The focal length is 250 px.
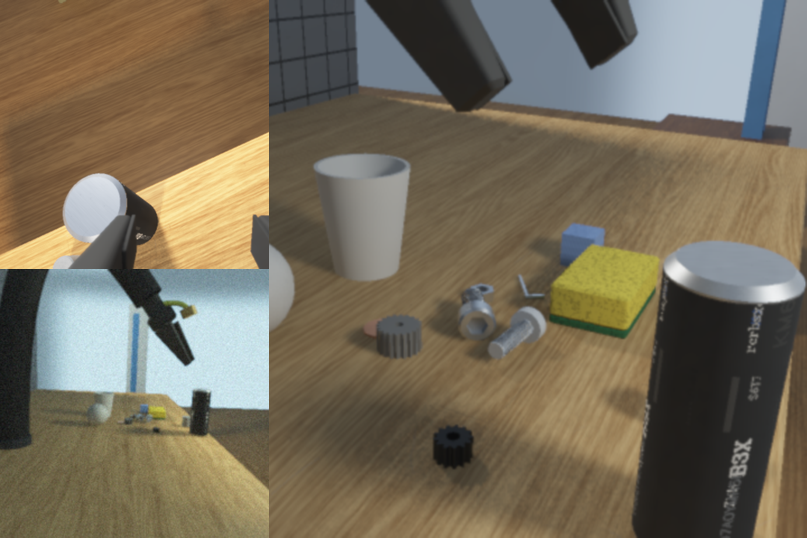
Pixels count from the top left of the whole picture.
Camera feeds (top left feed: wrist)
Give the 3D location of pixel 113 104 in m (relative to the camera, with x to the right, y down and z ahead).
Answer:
(-0.108, -0.163, 1.349)

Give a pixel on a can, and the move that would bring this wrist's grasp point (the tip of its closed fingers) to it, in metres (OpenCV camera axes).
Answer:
(103, 206), offset (-0.048, 0.014, 0.093)

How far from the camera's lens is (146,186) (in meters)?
1.104

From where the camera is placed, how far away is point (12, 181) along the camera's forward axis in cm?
131.3

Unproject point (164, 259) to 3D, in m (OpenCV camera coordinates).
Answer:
(0.035, 0.146, 0.286)

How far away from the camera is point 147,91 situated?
1.323 m

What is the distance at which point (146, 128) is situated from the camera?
1.229 metres

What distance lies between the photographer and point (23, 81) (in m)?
1.606

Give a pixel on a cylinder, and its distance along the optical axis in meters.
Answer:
(65, 261), 0.285 meters

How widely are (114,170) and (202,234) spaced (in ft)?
3.003

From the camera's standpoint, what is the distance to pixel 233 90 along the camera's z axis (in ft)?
3.881

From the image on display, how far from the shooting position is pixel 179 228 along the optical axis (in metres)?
0.295

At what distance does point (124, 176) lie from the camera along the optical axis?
115.4 cm
